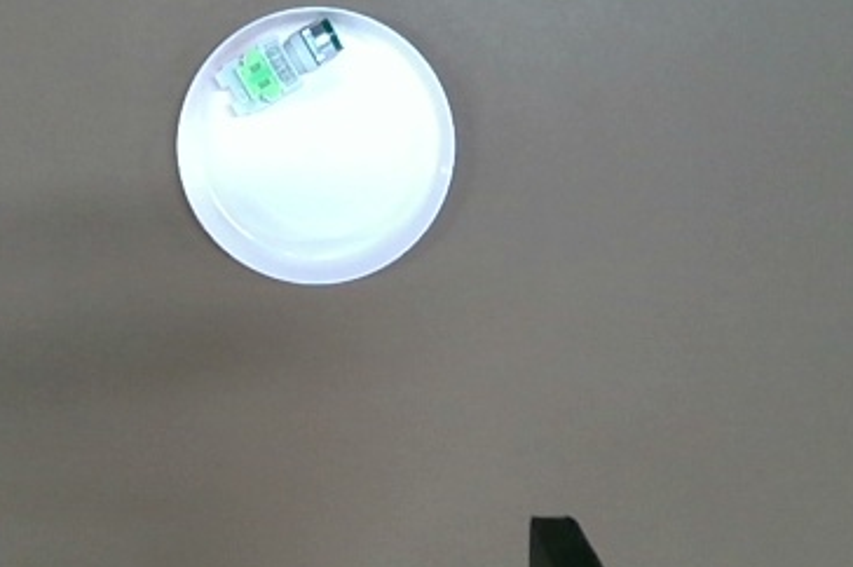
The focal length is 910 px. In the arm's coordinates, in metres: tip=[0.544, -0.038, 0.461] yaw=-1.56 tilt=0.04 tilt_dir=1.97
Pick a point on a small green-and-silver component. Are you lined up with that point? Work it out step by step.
Small green-and-silver component: pixel (265, 73)
Going straight down, the gripper lands at: (325, 205)
Error right in the image ≈ -0.036 m
Error up in the image ≈ 0.090 m
Image right, in the arm's axes = (cos(yaw), sin(yaw)) = (cos(-1.56), sin(-1.56)) = (0.011, -1.000)
Image up, in the arm's axes = (-sin(yaw), cos(yaw)) = (1.000, 0.011)
Move = error right × image right + error up × image up = -0.036 × (0.011, -1.000) + 0.090 × (1.000, 0.011) = (0.090, 0.037) m
Target = tip + move = (0.544, -0.038) + (0.090, 0.037) = (0.634, -0.001) m
Distance to move = √(0.090² + 0.037²) = 0.097 m
Lined up (within 0.02 m)? 0.097 ≥ 0.02, so no
